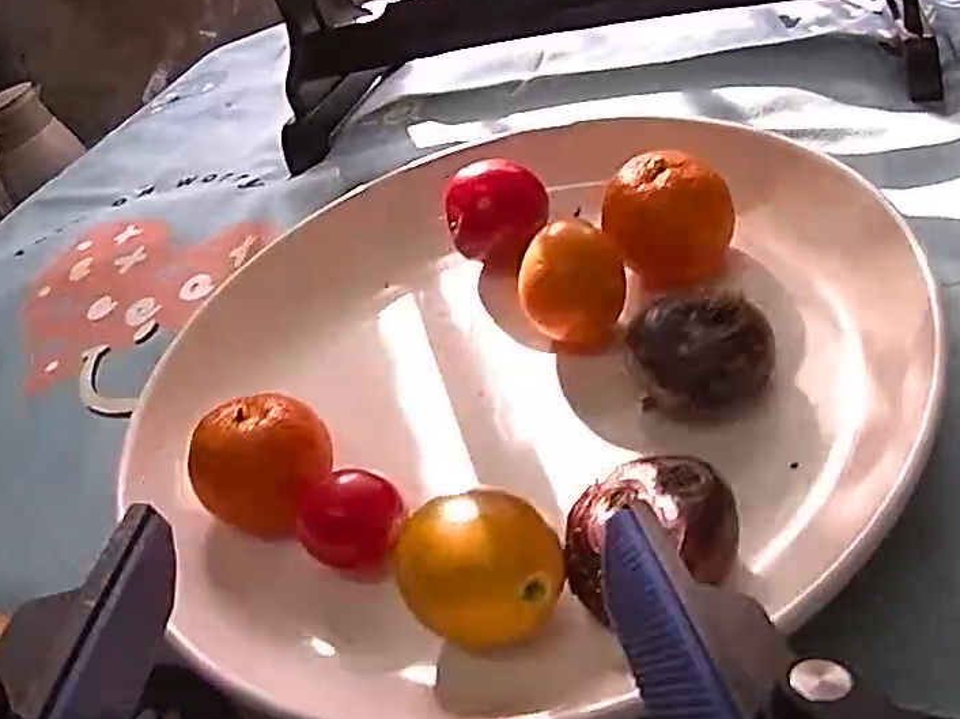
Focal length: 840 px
[request] When the yellow fruit at x=477, y=568 is moved to the white plate at x=842, y=453, does it go right or left in the photo?
[reply] right
[request] In the wrist camera image, which vertical direction is the white plate at x=842, y=453 from the yellow fruit at x=477, y=568? Reply with down or up.
[reply] up
[request] Compared with 0.7 in, is the yellow fruit at x=477, y=568 wider?
[reply] Yes.
